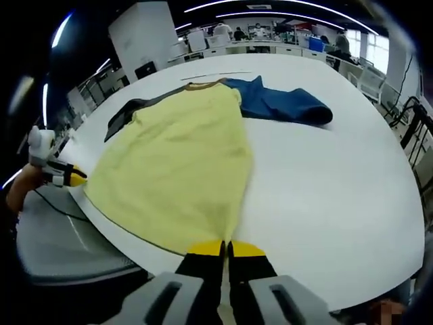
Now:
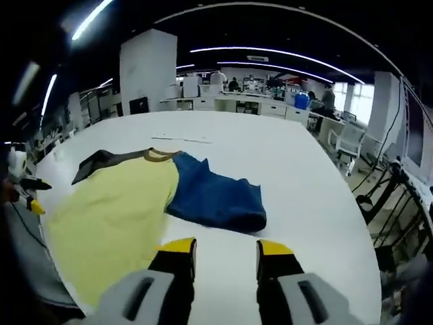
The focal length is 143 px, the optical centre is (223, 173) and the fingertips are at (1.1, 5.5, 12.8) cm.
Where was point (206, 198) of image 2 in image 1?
[273, 102]
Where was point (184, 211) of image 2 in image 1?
[259, 112]
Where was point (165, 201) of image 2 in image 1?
[236, 107]
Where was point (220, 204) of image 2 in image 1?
[289, 105]
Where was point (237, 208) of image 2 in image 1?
[304, 106]
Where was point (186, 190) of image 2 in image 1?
[251, 100]
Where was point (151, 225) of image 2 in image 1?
[231, 126]
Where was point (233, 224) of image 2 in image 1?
[305, 118]
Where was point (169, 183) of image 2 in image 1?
[231, 96]
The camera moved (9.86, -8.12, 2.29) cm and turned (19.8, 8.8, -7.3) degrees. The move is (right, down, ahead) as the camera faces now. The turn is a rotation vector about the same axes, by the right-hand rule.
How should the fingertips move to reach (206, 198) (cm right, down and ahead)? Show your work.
In image 1: (273, 102)
Lens distortion: too large to triangulate
Estimated depth: about 25.9 cm
Right of the camera = (x - centre x) * depth / focal length = (206 - 223) * 25.9 / 143 = -3.1 cm
Down from the camera = (y - centre y) * depth / focal length = (198 - 173) * 25.9 / 143 = 4.5 cm
From the fingertips = (right, down, depth) - fingertips = (-3.1, 4.5, 25.9) - (1.1, 5.5, 12.8) = (-4.2, -1.0, 13.1) cm
Between the fingers? no
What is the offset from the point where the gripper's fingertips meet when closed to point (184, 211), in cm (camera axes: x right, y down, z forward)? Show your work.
In image 1: (259, 112)
Lens distortion: too large to triangulate
Estimated depth: about 23.1 cm
Right of the camera: about -6.7 cm
Down from the camera: about 6.5 cm
From the fingertips = (right, down, depth) - fingertips = (-6.7, 6.5, 23.1) - (1.1, 5.5, 12.8) = (-7.8, 1.0, 10.3) cm
Between the fingers? no
